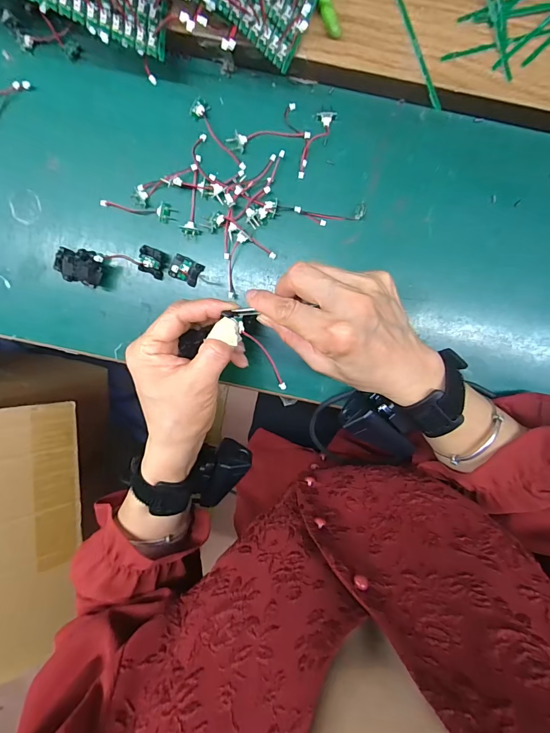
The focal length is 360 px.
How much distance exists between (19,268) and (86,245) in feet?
0.222

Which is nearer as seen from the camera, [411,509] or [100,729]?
[100,729]

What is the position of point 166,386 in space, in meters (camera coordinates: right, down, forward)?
(-0.072, 0.014, 0.252)

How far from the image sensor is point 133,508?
302 mm

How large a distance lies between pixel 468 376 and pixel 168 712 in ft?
1.021

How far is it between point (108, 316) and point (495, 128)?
0.358m

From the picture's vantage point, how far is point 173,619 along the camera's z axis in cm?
26.0

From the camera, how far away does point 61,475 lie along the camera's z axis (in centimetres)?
48.4

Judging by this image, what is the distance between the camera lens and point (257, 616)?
0.692 ft

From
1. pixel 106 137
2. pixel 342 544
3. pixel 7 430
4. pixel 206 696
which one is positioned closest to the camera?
pixel 206 696

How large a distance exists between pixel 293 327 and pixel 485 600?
7.59 inches

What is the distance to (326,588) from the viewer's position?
0.214 metres

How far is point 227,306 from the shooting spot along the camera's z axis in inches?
10.40

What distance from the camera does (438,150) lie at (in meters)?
0.290

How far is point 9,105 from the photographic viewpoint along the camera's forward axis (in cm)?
32.6

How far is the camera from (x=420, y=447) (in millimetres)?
329

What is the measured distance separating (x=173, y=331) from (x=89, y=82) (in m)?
0.232

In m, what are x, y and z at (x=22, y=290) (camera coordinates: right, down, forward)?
(-0.229, -0.069, 0.352)

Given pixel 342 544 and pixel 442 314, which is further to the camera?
pixel 442 314

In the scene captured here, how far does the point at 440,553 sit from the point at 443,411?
0.094 meters

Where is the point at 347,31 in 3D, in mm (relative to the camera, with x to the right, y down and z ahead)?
(53, -238, 261)

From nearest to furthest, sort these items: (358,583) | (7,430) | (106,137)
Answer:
(358,583) < (106,137) < (7,430)

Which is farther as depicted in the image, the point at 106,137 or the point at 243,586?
the point at 106,137
